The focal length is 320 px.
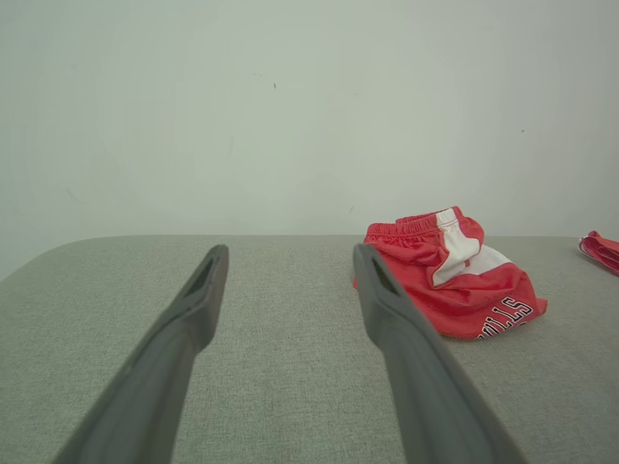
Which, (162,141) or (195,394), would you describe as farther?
(162,141)

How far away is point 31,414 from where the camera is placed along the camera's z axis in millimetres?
200

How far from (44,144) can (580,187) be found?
1.172 metres

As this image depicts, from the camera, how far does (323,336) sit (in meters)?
0.288

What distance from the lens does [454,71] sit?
0.631 m

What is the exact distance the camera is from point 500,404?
249 mm

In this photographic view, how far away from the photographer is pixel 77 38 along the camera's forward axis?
493mm

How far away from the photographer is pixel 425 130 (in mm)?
662

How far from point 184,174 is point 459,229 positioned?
499 mm

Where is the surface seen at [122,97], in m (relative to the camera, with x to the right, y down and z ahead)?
(-0.340, -0.246, 0.540)

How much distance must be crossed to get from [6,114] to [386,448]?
30.05 inches

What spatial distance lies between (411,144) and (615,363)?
0.483 m

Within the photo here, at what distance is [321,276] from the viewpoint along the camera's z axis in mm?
379

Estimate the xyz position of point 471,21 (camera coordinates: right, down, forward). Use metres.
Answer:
(0.309, -0.404, 0.603)

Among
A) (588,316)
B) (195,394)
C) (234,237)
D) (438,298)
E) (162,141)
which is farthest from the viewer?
(162,141)

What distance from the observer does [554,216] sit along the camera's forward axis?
31.38 inches

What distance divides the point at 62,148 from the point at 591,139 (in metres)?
1.128

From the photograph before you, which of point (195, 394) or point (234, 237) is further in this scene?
point (234, 237)

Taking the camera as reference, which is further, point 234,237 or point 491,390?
point 234,237

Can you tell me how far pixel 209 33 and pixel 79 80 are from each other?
248mm

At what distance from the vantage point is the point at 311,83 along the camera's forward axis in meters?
0.591

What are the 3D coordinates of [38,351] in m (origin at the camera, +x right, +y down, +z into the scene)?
(-0.232, 0.103, 0.250)

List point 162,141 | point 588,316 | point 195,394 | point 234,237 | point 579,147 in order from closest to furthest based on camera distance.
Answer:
point 195,394, point 588,316, point 234,237, point 162,141, point 579,147
